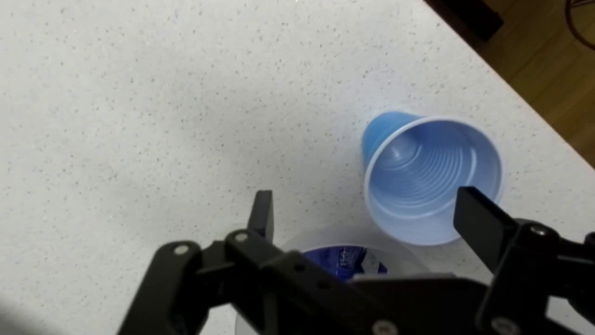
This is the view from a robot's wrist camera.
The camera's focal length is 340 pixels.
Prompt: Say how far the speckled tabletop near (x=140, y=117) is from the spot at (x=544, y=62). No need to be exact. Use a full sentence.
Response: A straight line from the speckled tabletop near (x=140, y=117) to the spot at (x=544, y=62) would be 1279 millimeters long.

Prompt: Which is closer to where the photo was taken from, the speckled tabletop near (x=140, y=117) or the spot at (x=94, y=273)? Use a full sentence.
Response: Out of the speckled tabletop near (x=140, y=117) and the spot at (x=94, y=273), closest to the camera is the speckled tabletop near (x=140, y=117).

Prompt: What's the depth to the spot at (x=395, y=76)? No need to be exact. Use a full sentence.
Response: In this image, the depth of the spot at (x=395, y=76) is roughly 315 millimeters.

